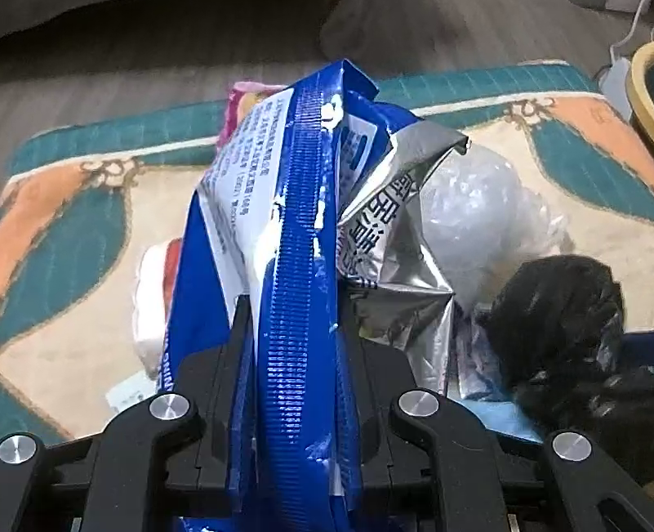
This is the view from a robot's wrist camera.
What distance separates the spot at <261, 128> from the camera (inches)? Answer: approximately 5.5 in
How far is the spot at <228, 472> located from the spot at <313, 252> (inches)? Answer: approximately 2.2 in
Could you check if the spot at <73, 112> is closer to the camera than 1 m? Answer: yes
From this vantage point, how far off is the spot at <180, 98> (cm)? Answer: approximately 75.7 cm
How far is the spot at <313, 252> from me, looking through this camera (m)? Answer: approximately 0.113 m
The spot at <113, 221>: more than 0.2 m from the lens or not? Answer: yes
